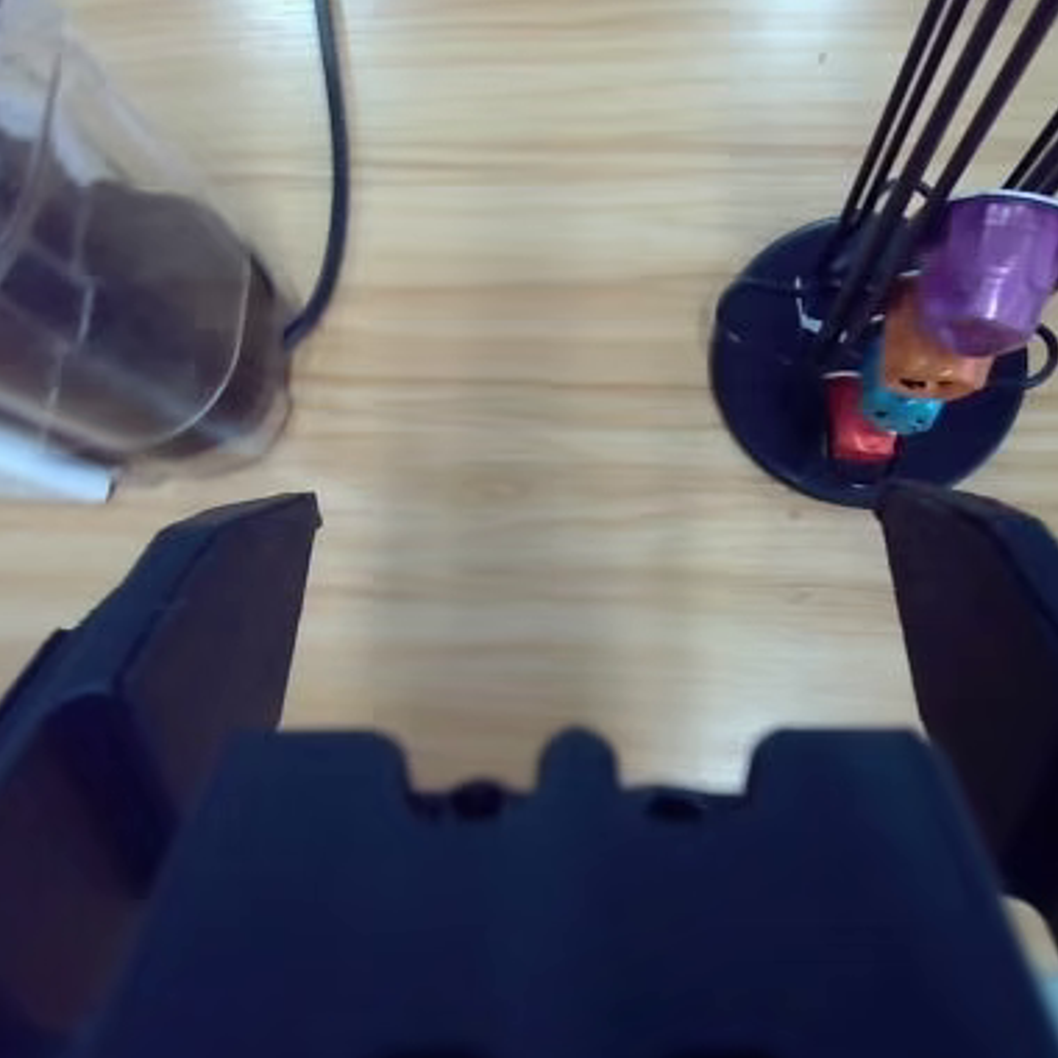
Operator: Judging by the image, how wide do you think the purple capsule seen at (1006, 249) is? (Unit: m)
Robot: around 0.025m
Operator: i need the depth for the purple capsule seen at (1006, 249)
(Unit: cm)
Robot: around 17.2cm
